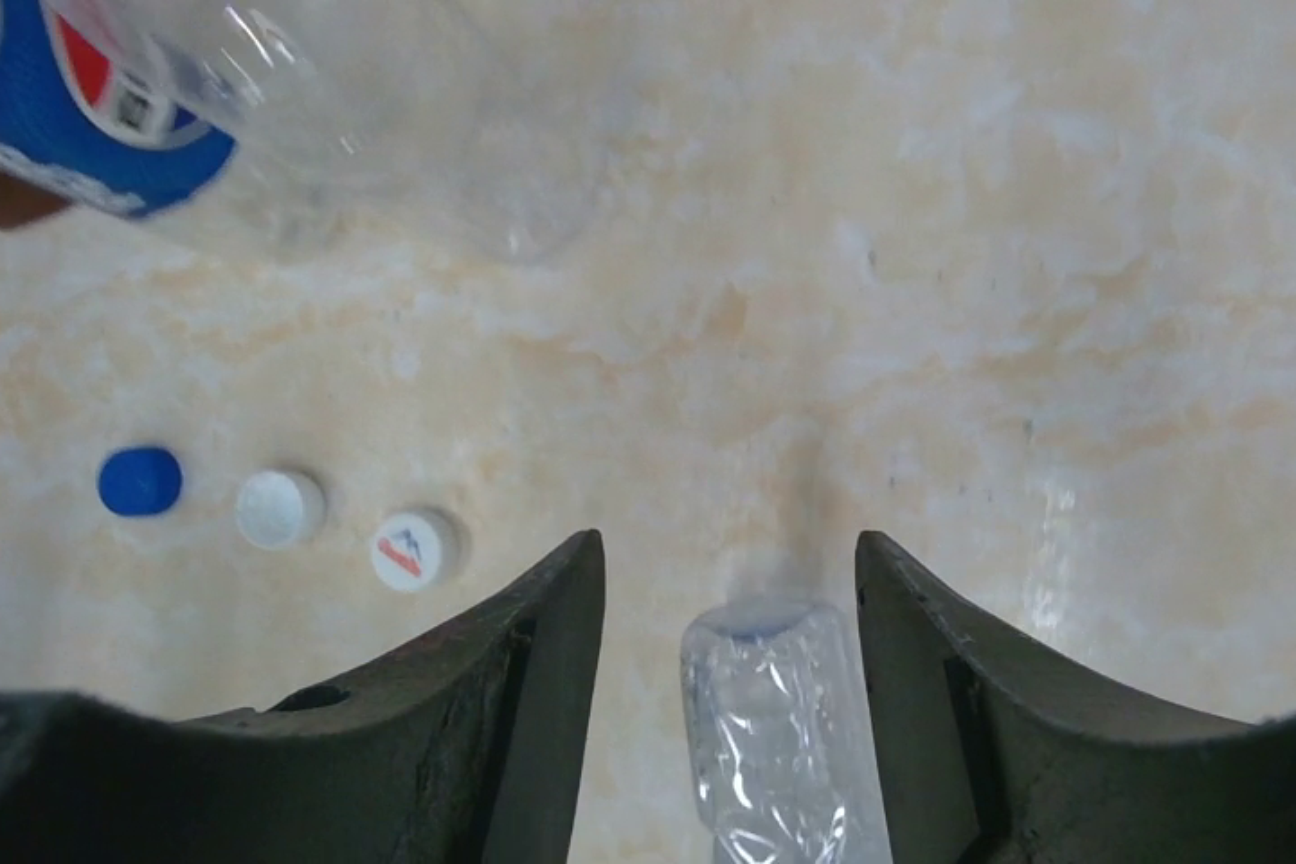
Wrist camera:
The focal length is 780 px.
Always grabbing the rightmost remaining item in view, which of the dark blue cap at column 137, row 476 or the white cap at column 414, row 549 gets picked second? The dark blue cap.
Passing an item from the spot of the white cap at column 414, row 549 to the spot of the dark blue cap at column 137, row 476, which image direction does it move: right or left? Left.
